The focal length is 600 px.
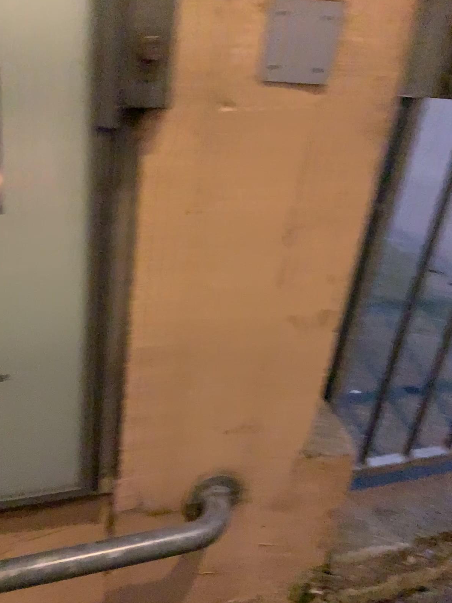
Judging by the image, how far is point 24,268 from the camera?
0.70 m

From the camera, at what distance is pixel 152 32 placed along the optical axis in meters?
0.62

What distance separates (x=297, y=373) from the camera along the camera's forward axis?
941mm

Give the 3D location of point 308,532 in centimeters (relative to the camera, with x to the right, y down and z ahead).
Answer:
(16, 45, 117)

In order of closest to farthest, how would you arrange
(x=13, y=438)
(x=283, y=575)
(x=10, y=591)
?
(x=13, y=438)
(x=10, y=591)
(x=283, y=575)

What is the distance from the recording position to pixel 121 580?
1.04 m

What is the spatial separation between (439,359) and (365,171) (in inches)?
55.3

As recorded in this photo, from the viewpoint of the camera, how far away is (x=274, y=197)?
0.78 meters

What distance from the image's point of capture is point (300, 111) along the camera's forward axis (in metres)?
0.73

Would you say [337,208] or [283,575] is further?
[283,575]

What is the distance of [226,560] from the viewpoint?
3.69 feet

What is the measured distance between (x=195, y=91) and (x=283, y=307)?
333 mm

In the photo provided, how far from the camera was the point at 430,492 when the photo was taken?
57.7 inches

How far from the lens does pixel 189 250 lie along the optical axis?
77cm

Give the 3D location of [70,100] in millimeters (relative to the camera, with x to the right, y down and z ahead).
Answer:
(-162, -209, 625)

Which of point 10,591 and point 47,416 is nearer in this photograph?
point 47,416

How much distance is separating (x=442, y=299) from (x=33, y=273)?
212 centimetres

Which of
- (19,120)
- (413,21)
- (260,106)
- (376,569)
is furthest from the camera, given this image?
(376,569)

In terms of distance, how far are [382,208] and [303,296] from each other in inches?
14.6

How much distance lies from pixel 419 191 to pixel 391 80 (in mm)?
2169

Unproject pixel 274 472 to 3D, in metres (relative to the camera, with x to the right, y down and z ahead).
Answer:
(0.08, 0.29, 1.04)

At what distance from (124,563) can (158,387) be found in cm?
29

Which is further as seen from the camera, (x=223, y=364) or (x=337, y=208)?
(x=223, y=364)
